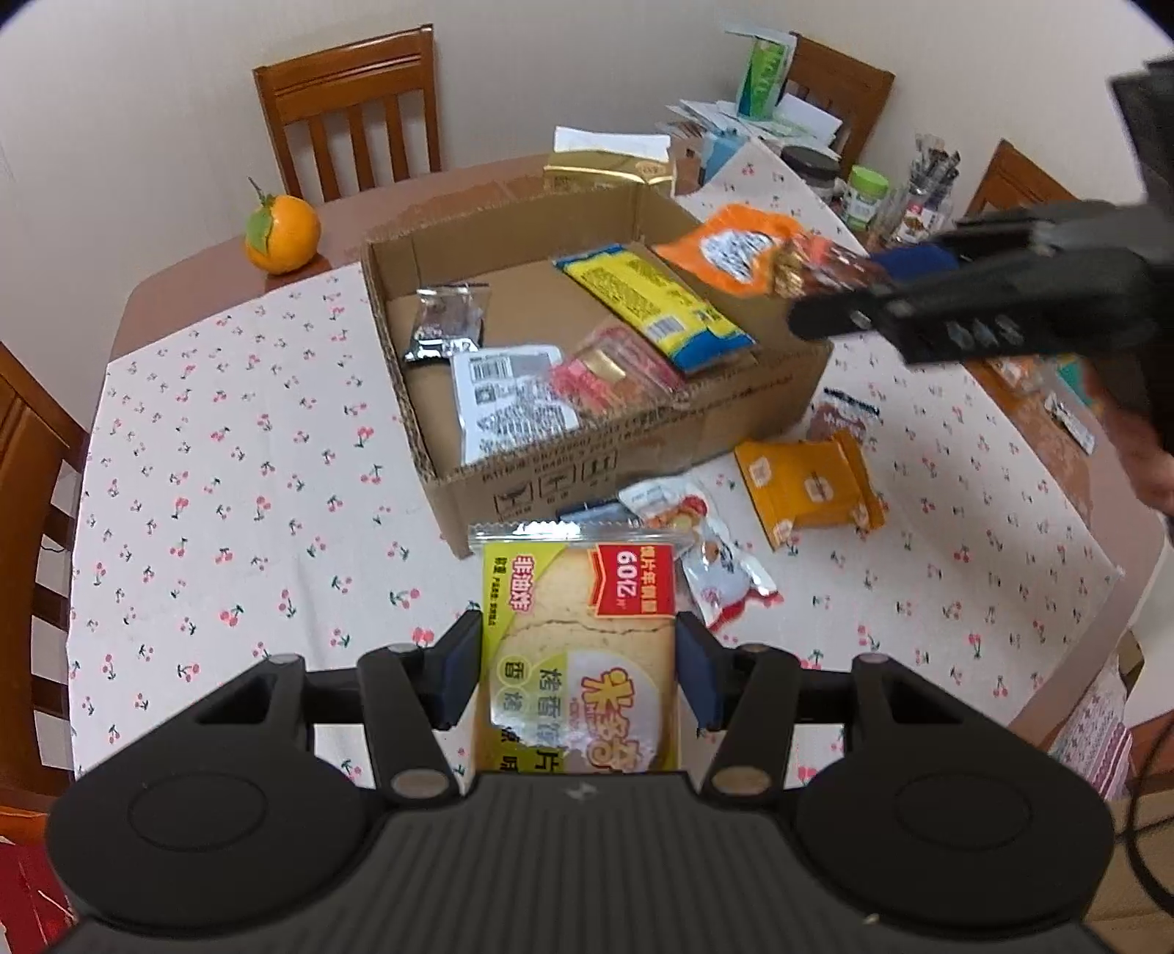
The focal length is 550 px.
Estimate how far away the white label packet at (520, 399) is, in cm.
34.9
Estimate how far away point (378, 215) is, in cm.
52.5
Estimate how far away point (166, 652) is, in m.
0.255
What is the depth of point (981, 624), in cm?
28.5
